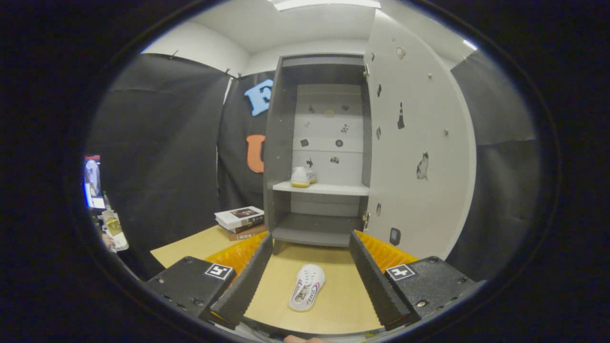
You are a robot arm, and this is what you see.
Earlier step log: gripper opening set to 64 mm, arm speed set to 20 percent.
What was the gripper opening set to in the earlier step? 64 mm
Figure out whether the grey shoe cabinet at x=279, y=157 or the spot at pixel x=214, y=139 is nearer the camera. grey shoe cabinet at x=279, y=157
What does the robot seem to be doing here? It seems to be picking up a white shoe-like item, perhaps to put it in the open cabinet.
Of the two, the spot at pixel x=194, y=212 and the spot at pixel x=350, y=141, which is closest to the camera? spot at pixel x=350, y=141
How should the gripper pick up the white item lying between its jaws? Gently, from both sides
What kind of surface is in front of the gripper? It is a light wood-coloured tabletop.
